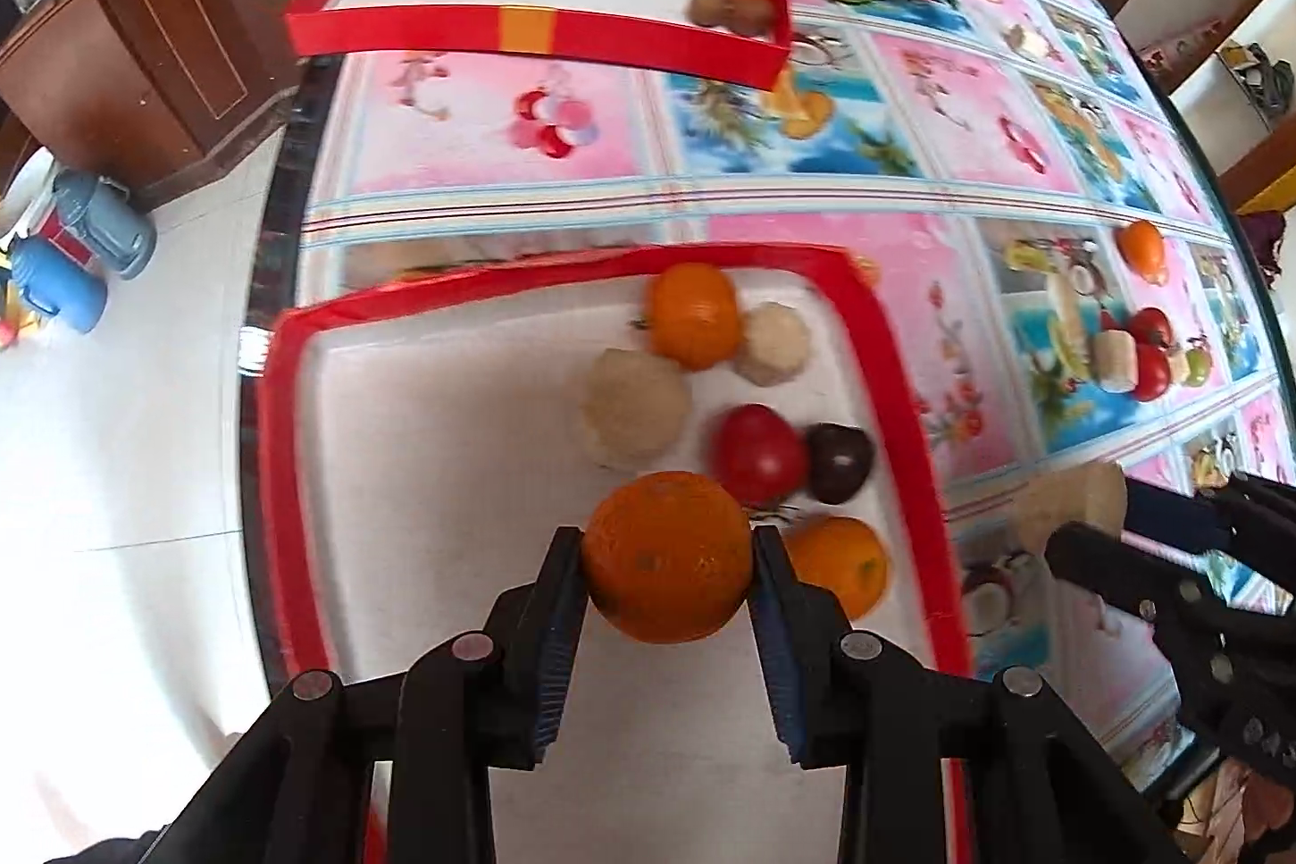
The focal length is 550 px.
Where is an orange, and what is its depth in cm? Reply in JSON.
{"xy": [670, 541], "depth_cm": 10.1}
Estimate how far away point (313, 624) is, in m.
0.129
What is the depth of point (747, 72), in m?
0.237
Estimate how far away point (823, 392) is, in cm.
20.1
